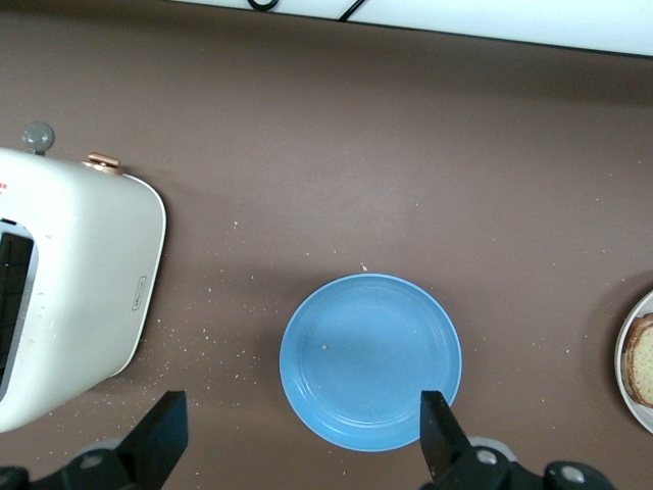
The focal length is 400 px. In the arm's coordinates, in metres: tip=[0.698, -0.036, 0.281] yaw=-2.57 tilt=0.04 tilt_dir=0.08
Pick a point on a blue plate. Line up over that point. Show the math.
Blue plate: pixel (368, 342)
Going straight down, the gripper lands at: (329, 289)
Offset right in the picture ≈ 0.043 m
Offset up in the picture ≈ -0.064 m
Picture right, in the arm's axes = (cos(yaw), sin(yaw)) = (cos(-2.57), sin(-2.57)) = (-0.841, -0.541)
Picture up, in the arm's axes = (-sin(yaw), cos(yaw)) = (0.541, -0.841)
Move = offset right × picture right + offset up × picture up = 0.043 × (-0.841, -0.541) + (-0.064) × (0.541, -0.841) = (-0.071, 0.031) m
New position = tip + move = (0.698, -0.036) + (-0.071, 0.031) = (0.627, -0.005) m
Length of the move = √((-0.071)² + 0.031²) = 0.077 m
Lined up before moving (within 0.02 m)? 0.077 ≥ 0.02, so no
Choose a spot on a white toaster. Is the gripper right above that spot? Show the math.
White toaster: pixel (83, 225)
Going straight down, the gripper lands at: (329, 289)
Offset right in the picture ≈ -0.183 m
Offset up in the picture ≈ 0.075 m
Picture right, in the arm's axes = (cos(yaw), sin(yaw)) = (cos(-2.57), sin(-2.57)) = (-0.841, -0.541)
Picture up, in the arm's axes = (-sin(yaw), cos(yaw)) = (0.541, -0.841)
Move = offset right × picture right + offset up × picture up = -0.183 × (-0.841, -0.541) + 0.075 × (0.541, -0.841) = (0.194, 0.036) m
New position = tip + move = (0.698, -0.036) + (0.194, 0.036) = (0.892, 0.000) m
Length of the move = √(0.194² + 0.036²) = 0.197 m
Lined up (within 0.02 m)? 0.197 ≥ 0.02, so no
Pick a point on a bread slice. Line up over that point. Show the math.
Bread slice: pixel (638, 354)
Going straight down, the gripper lands at: (329, 289)
Offset right in the picture ≈ 0.334 m
Offset up in the picture ≈ -0.078 m
Picture right, in the arm's axes = (cos(yaw), sin(yaw)) = (cos(-2.57), sin(-2.57)) = (-0.841, -0.541)
Picture up, in the arm's axes = (-sin(yaw), cos(yaw)) = (0.541, -0.841)
Move = offset right × picture right + offset up × picture up = 0.334 × (-0.841, -0.541) + (-0.078) × (0.541, -0.841) = (-0.323, -0.115) m
New position = tip + move = (0.698, -0.036) + (-0.323, -0.115) = (0.375, -0.151) m
Length of the move = √((-0.323)² + (-0.115)²) = 0.343 m
Lined up before moving (within 0.02 m)? 0.343 ≥ 0.02, so no
